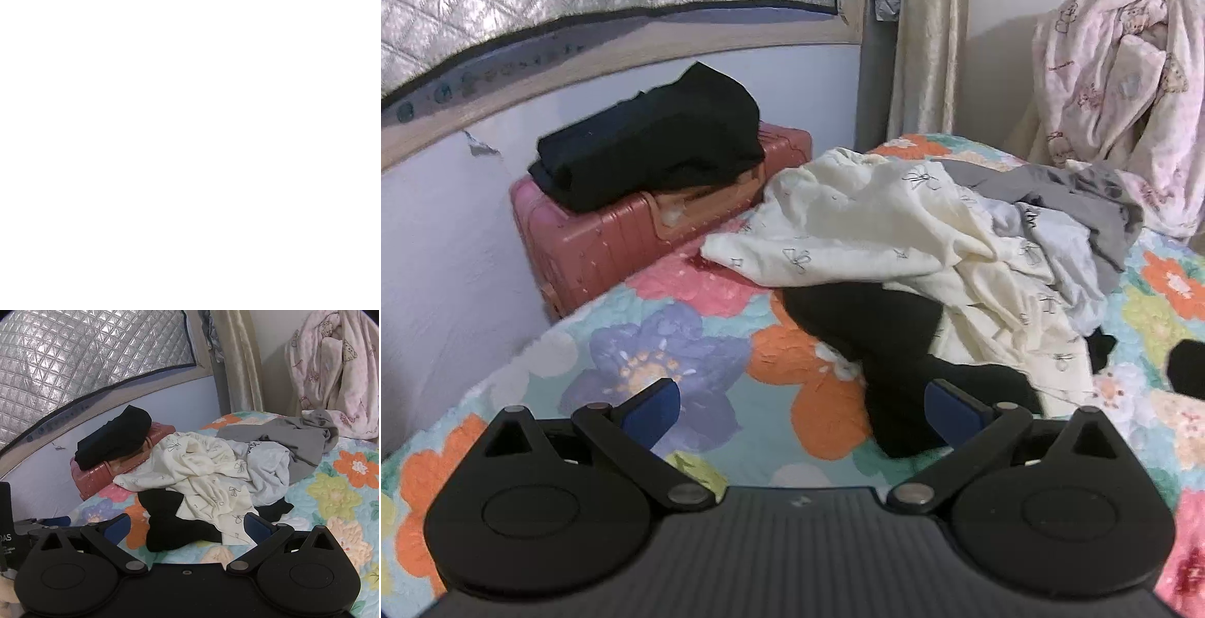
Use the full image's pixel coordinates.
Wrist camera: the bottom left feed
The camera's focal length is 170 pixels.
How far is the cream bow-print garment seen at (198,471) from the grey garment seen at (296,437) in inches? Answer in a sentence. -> The real-world distance between the cream bow-print garment seen at (198,471) and the grey garment seen at (296,437) is approximately 12.1 inches.
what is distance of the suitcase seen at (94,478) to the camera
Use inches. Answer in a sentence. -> The camera depth at the suitcase seen at (94,478) is 20.1 inches.
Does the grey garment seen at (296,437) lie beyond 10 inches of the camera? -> yes
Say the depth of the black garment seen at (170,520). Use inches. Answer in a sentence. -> The camera sees the black garment seen at (170,520) at a depth of 13.2 inches.
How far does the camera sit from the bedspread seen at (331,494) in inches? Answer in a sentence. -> From where the picture was taken, the bedspread seen at (331,494) is about 11.6 inches away.
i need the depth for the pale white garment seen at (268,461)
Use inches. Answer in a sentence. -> The pale white garment seen at (268,461) is at a depth of 14.4 inches.
